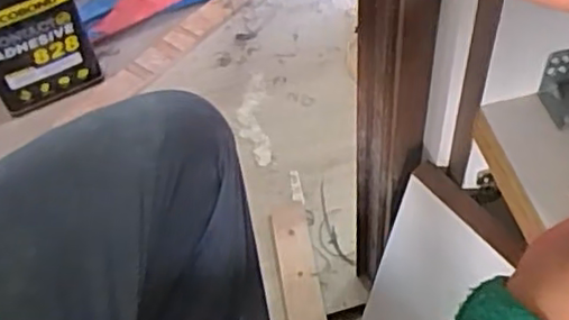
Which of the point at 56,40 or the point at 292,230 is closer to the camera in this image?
the point at 292,230

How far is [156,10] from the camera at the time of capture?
1.353 meters

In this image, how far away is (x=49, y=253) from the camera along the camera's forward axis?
57.5cm

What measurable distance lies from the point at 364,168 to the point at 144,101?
266mm

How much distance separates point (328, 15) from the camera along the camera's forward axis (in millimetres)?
1372

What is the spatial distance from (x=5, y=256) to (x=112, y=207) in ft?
0.291

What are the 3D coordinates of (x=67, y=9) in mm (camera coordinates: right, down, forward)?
(-337, -240, 1171)

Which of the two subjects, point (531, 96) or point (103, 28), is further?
point (103, 28)

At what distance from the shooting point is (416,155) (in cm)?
68.1

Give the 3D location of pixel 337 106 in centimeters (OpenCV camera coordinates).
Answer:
(9.4, -9.5, 121.9)

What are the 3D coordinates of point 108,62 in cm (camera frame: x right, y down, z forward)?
(-31.1, -17.8, 132.0)

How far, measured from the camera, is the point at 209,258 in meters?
0.688

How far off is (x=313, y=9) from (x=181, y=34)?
25.8 cm

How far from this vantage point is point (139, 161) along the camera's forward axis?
2.134 ft

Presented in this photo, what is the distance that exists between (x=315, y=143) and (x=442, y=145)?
54.9 centimetres

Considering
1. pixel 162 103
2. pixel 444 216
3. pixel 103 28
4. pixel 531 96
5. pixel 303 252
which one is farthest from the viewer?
pixel 103 28

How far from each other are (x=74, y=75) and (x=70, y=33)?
83mm

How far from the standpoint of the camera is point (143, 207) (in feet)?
2.073

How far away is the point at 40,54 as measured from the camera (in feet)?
3.917

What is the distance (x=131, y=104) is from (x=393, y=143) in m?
0.255

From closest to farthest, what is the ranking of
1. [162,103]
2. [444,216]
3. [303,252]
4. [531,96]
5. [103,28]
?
[531,96], [444,216], [162,103], [303,252], [103,28]

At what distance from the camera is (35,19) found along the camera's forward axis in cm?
114.7

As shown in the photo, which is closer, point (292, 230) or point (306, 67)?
point (292, 230)
